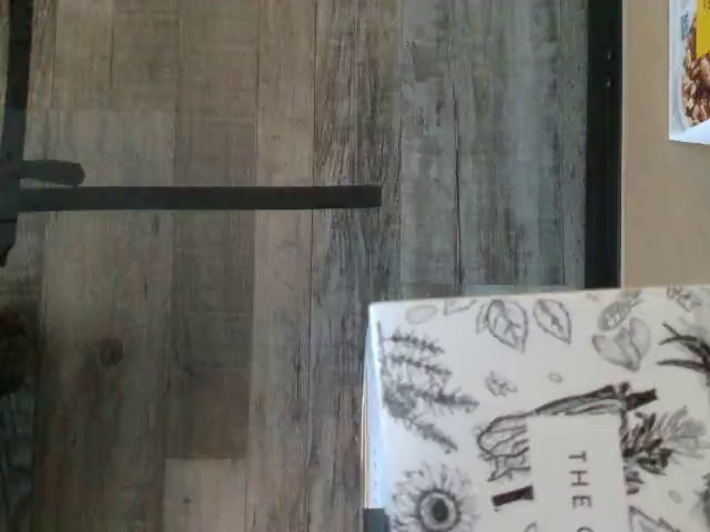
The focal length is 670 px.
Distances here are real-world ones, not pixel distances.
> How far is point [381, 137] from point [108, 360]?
0.282 m.
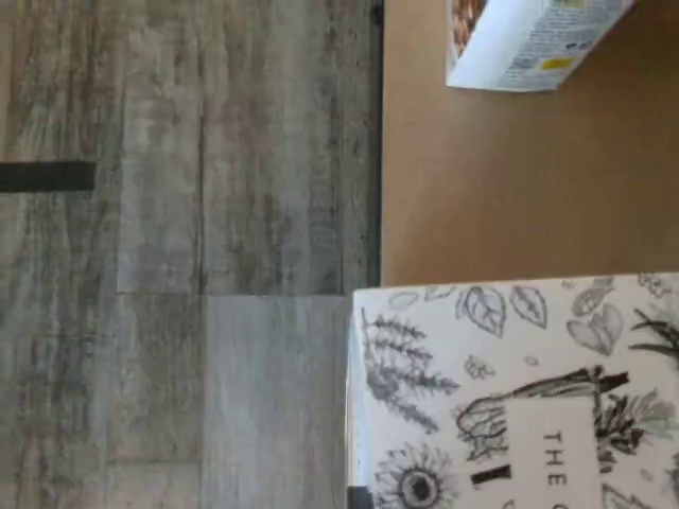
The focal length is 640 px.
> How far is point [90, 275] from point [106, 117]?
0.098 m.
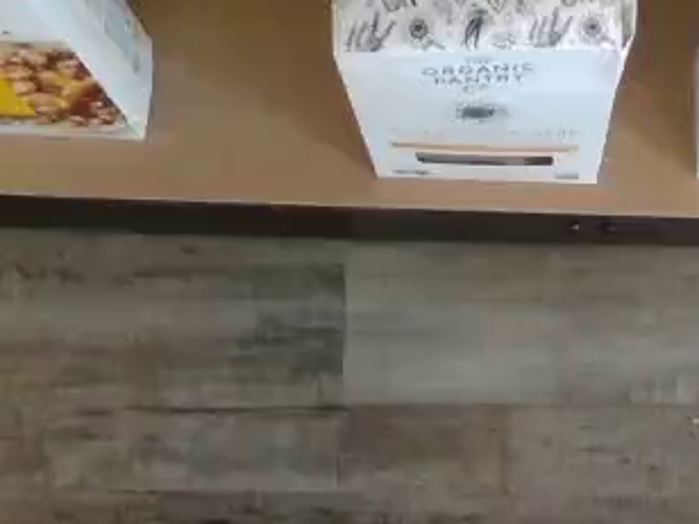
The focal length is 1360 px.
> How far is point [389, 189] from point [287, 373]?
0.133 m.
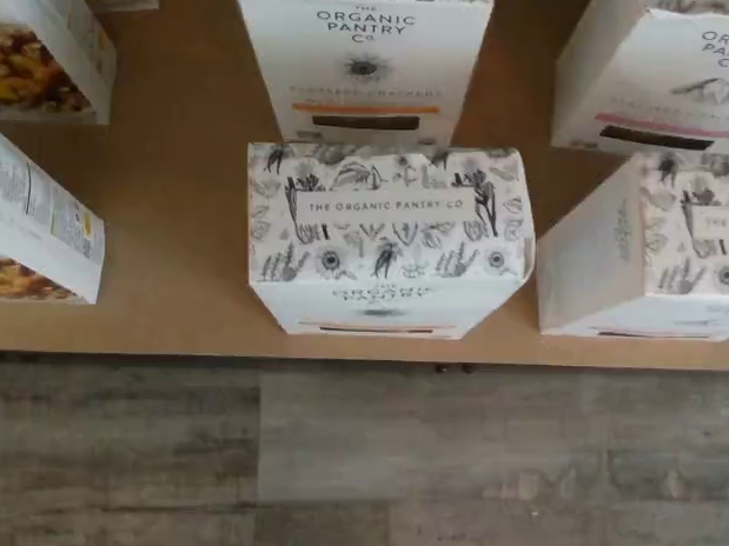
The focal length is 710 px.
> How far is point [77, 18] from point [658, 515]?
0.525 m.
